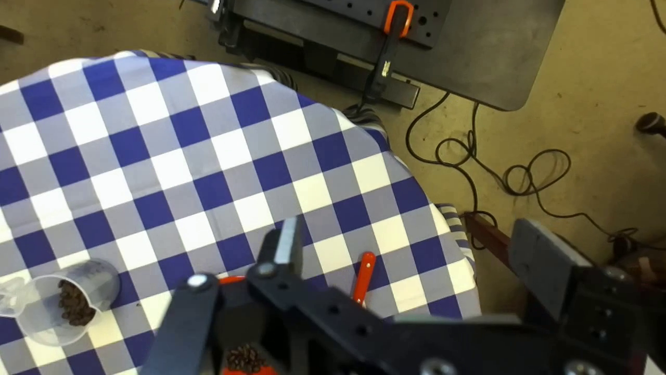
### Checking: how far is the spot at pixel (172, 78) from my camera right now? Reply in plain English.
From where the picture was taken, the spot at pixel (172, 78) is about 47.9cm away.

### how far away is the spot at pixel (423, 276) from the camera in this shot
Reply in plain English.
The distance between the lens and the spot at pixel (423, 276) is 52.0cm.

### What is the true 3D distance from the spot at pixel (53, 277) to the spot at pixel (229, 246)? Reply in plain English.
A string stretched from the spot at pixel (53, 277) to the spot at pixel (229, 246) would measure 20.5cm.

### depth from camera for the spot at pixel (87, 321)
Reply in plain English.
The camera depth at the spot at pixel (87, 321) is 46.0cm.

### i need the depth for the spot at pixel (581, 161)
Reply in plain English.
The spot at pixel (581, 161) is at a depth of 126.0cm.

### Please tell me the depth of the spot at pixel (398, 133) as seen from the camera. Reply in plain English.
In camera coordinates, the spot at pixel (398, 133) has a depth of 123.8cm.

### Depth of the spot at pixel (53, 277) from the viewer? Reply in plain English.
Looking through the camera, the spot at pixel (53, 277) is about 45.6cm away.

